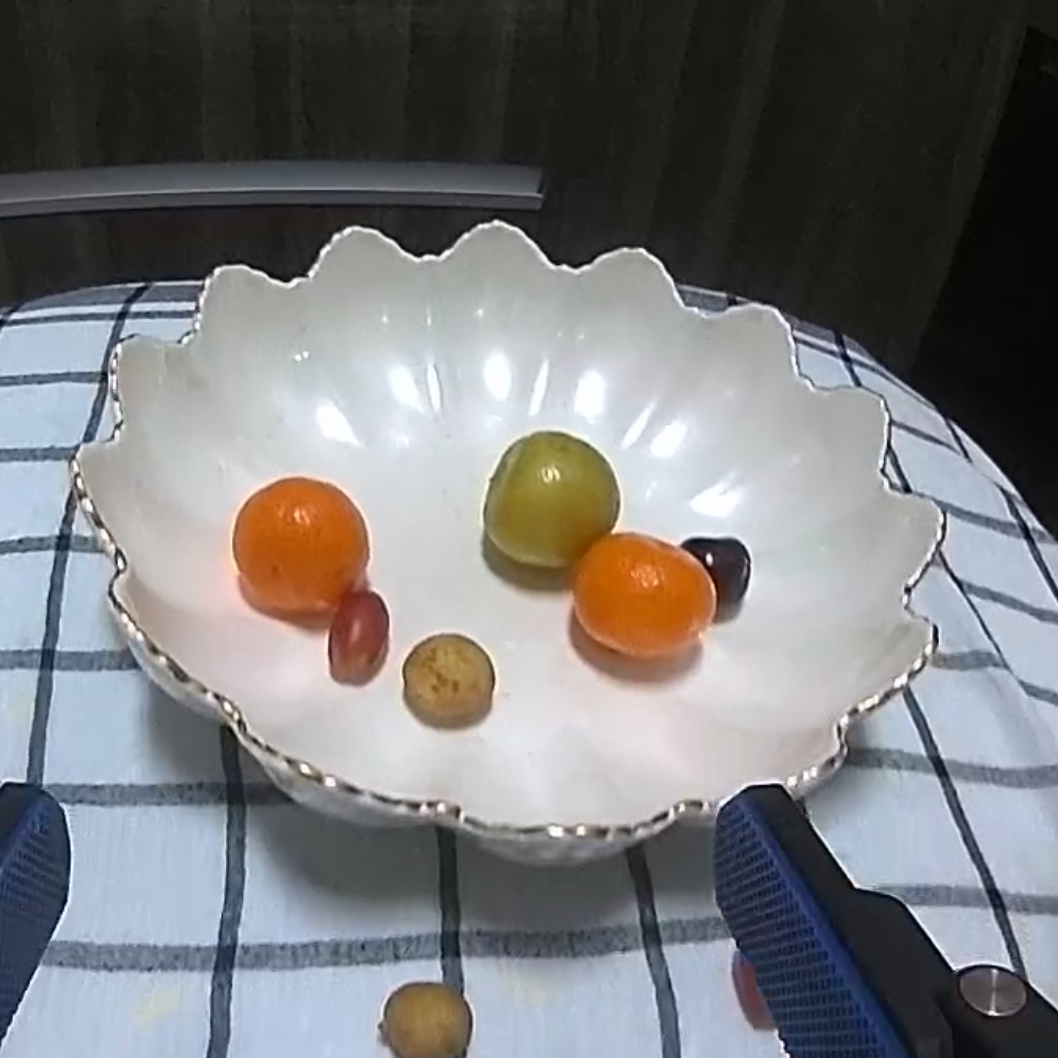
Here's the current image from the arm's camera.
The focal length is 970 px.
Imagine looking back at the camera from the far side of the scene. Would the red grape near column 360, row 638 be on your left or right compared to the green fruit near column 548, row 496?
right
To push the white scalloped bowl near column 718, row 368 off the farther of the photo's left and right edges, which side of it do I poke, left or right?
right
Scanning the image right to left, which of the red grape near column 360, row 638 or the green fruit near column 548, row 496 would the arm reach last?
the red grape
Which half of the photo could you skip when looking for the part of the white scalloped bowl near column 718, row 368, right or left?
left
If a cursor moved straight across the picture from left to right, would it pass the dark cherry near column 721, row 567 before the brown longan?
no
